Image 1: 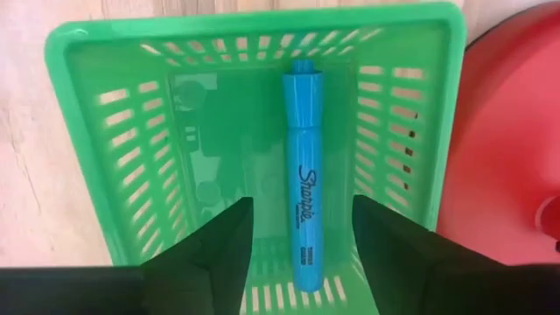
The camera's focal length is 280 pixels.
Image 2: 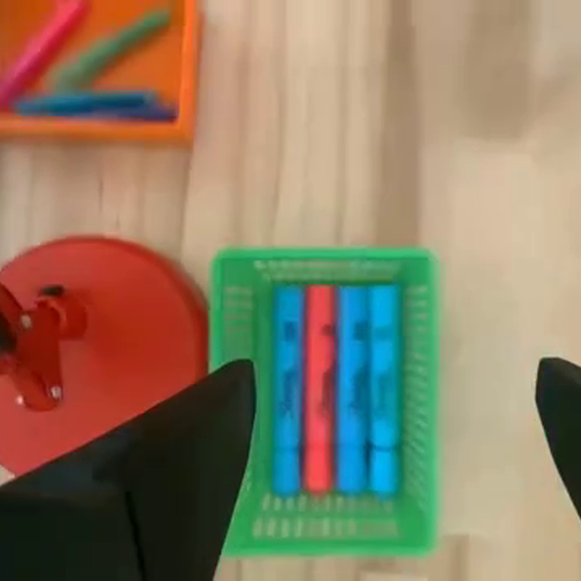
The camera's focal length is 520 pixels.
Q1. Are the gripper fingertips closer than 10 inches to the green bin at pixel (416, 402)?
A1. Yep.

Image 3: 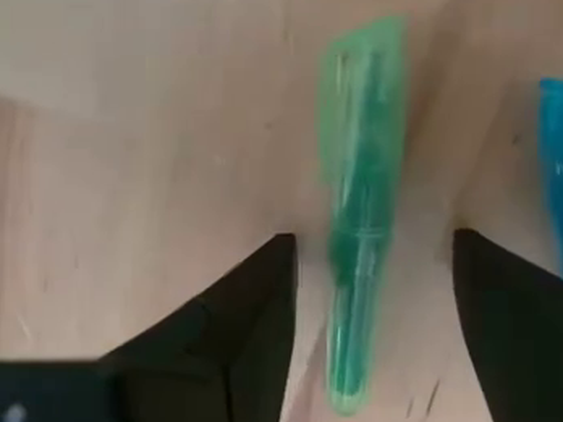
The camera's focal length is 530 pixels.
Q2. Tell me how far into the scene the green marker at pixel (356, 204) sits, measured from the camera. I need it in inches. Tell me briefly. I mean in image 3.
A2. It's 4.1 inches away.

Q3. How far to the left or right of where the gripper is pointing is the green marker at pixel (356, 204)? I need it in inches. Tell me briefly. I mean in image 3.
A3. For the green marker at pixel (356, 204): 0.2 inches left.

